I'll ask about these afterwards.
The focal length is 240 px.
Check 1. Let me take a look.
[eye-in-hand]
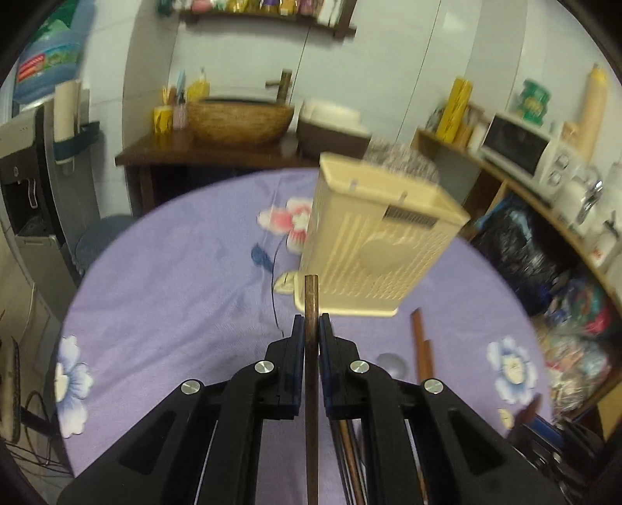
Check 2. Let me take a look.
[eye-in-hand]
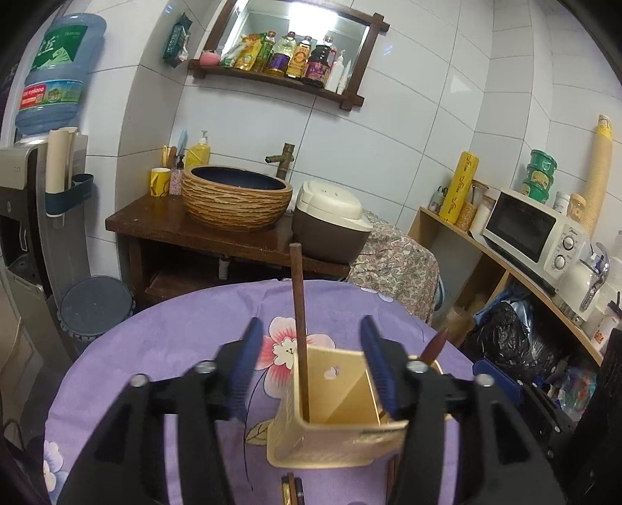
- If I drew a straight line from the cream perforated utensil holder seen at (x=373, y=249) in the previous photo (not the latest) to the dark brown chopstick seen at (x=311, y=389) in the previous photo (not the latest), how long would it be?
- About 0.133 m.
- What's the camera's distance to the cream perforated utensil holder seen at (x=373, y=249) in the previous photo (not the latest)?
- About 0.205 m.
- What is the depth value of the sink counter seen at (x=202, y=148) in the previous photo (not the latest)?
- About 0.621 m.
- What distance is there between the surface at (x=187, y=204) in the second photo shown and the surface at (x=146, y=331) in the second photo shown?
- About 0.467 m.
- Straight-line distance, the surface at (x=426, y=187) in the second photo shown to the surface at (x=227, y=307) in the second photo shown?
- About 1.156 m.
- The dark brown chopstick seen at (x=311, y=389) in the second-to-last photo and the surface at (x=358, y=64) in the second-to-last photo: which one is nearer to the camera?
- The dark brown chopstick seen at (x=311, y=389) in the second-to-last photo.
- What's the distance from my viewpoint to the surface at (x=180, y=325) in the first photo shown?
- About 0.211 m.
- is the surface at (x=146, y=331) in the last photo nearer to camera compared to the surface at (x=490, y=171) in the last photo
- Yes.
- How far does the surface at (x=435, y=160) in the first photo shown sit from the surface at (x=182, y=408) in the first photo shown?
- About 1.522 m.
